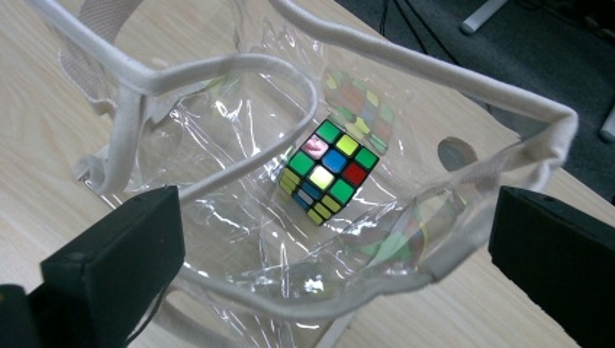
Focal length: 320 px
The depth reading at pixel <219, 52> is 340 mm.
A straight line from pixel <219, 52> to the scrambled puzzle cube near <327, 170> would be 193 mm long.
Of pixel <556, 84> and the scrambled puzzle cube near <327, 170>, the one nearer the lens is the scrambled puzzle cube near <327, 170>.
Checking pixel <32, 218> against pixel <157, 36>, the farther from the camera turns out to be pixel <157, 36>.
